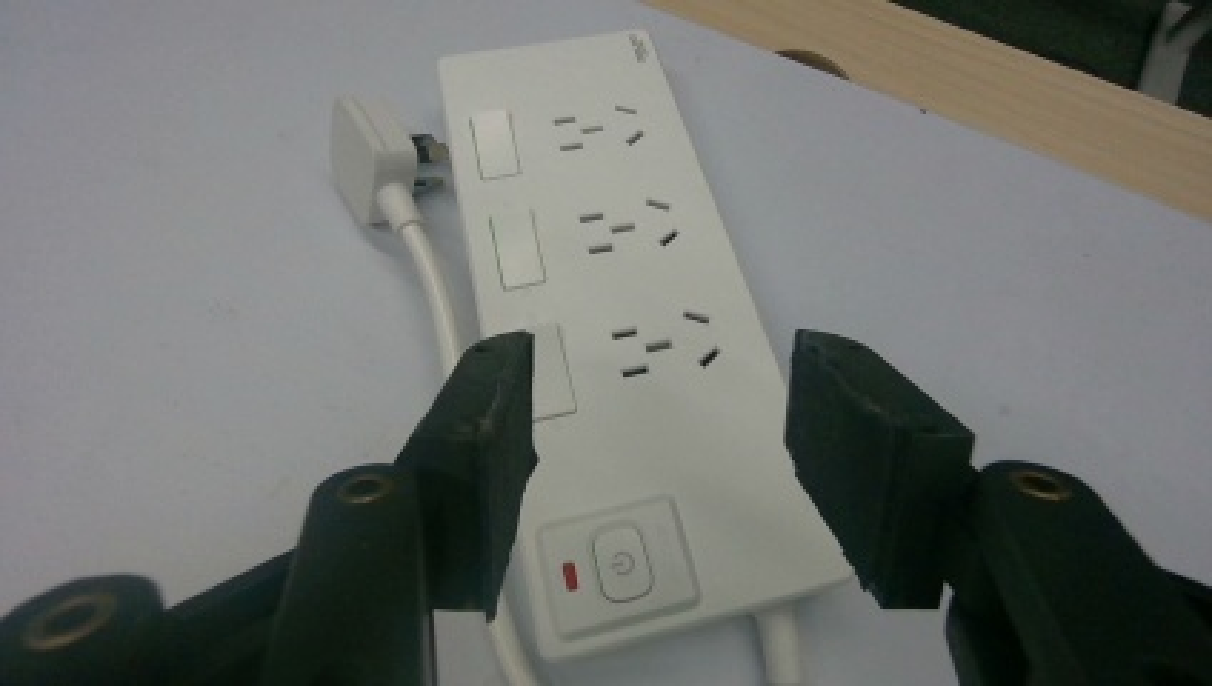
the switch button longest dimension:
1.8 cm
the switch button breadth:
1.3 cm
